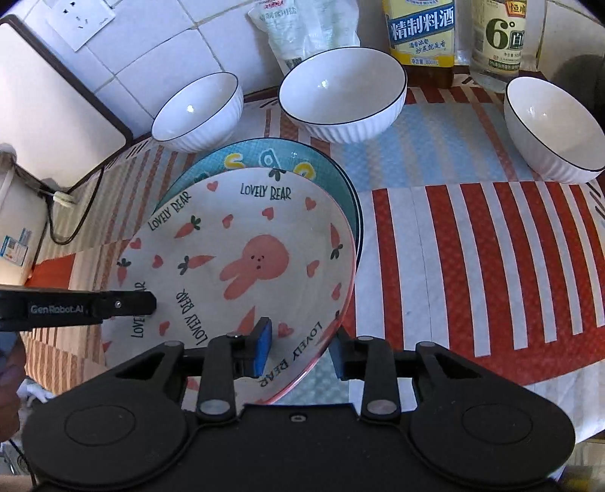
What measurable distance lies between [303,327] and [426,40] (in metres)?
0.292

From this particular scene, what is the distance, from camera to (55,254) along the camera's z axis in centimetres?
38.8

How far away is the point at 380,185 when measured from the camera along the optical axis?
232 millimetres

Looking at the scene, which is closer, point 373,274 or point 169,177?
point 373,274

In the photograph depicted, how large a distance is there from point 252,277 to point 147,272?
89 millimetres

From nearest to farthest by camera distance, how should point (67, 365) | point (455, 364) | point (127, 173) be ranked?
1. point (455, 364)
2. point (67, 365)
3. point (127, 173)

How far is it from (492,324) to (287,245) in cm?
16.0

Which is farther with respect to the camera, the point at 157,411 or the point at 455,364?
the point at 455,364

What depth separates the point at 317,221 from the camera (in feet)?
0.573

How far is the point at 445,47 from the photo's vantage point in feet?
0.650

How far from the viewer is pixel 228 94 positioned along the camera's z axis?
0.929 ft

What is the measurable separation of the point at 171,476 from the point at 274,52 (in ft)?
1.176

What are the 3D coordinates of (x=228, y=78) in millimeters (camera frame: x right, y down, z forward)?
(-82, -216, 278)

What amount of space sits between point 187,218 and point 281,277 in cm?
9.6

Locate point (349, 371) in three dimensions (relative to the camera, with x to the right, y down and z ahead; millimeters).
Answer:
(18, 39, 93)

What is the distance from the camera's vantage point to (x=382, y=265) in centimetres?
20.9

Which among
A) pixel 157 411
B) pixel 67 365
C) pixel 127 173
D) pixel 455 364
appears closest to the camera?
pixel 157 411

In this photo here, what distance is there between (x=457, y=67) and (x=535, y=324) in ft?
1.024

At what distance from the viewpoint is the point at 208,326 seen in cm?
17.8

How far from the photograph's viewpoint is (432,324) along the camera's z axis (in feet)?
0.602

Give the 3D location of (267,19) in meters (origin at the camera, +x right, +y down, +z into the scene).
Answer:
(-0.033, -0.261, 0.222)

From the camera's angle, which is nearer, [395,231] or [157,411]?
[157,411]

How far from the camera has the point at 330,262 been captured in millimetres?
159
